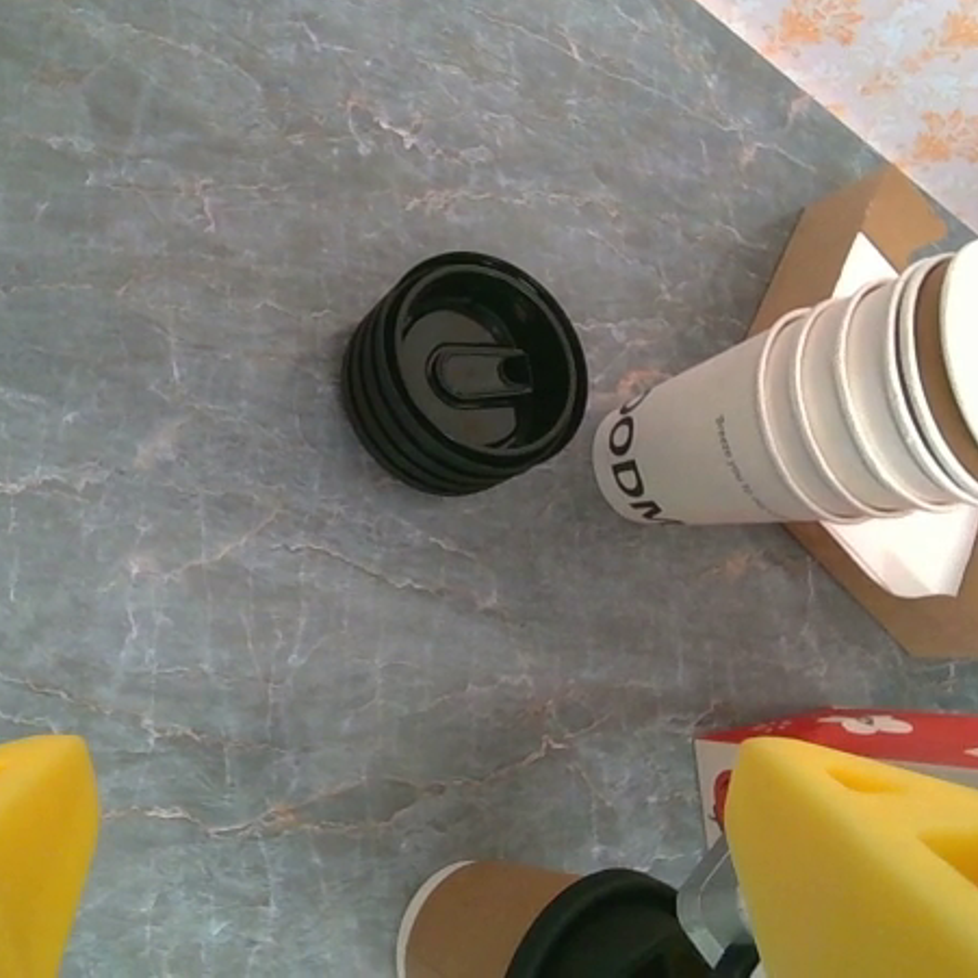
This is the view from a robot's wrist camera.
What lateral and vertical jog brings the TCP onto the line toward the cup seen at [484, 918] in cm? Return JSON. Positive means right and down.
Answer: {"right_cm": 2.6, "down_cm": 19.5}
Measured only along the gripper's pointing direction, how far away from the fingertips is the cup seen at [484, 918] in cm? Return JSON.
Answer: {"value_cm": 12.4}
